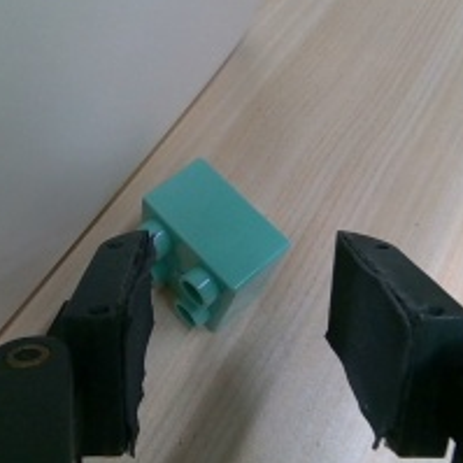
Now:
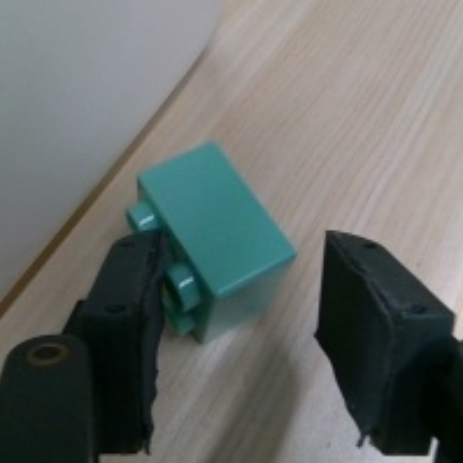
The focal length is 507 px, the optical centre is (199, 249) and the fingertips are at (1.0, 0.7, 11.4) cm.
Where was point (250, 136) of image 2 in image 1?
[278, 112]
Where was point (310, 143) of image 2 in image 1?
[328, 121]
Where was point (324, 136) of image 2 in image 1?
[340, 116]
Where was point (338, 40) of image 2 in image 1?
[353, 35]
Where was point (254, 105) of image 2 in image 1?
[282, 88]
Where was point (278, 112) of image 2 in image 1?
[301, 95]
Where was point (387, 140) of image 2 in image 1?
[393, 123]
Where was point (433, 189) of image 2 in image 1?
[431, 165]
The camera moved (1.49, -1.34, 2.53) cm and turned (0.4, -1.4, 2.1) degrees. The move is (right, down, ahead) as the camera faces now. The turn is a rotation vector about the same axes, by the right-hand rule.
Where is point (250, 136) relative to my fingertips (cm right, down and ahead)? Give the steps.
Match in image 1: (278, 112)
Lens distortion: small
Without the rotation = (278, 112) rotated by (-0.4, 1.4, -2.1) degrees = (286, 112)
Disparity in x = 286 - 250 = 36 px
Pixels from centre = 286 - 199 = 87 px
Depth = (focal length * move right - pixels from centre * move ahead) / disparity = (507 * 1.49 - 87 * 2.53) / 36 = (755.43 - 220.11) / 36 = 535.32 / 36 = 14.9 cm
Right of the camera = (x - centre x) * depth / focal length = (250 - 199) * 14.9 / 507 = 1.5 cm
Down from the camera = (y - centre y) * depth / focal length = (136 - 249) * 14.9 / 507 = -3.3 cm
Offset = (right, down, depth) - fingertips = (1.5, -3.3, 14.9) - (1.0, 0.7, 11.4) = (0.5, -4.0, 3.5) cm
Would the fingertips close on that exact spot? no
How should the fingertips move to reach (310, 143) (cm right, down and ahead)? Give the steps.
Match in image 1: (328, 121)
Lens distortion: small
Without the rotation = (328, 121) rotated by (-0.4, 1.4, -2.1) degrees = (336, 119)
Disparity in x = 336 - 310 = 26 px
Pixels from centre = 336 - 199 = 137 px
Depth = (focal length * move right - pixels from centre * move ahead) / disparity = (507 * 1.49 - 137 * 2.53) / 26 = (755.43 - 346.61) / 26 = 408.82 / 26 = 15.7 cm
Right of the camera = (x - centre x) * depth / focal length = (310 - 199) * 15.7 / 507 = 3.4 cm
Down from the camera = (y - centre y) * depth / focal length = (143 - 249) * 15.7 / 507 = -3.3 cm
Offset = (right, down, depth) - fingertips = (3.4, -3.3, 15.7) - (1.0, 0.7, 11.4) = (2.4, -4.0, 4.3) cm
Would the fingertips close on that exact spot? no
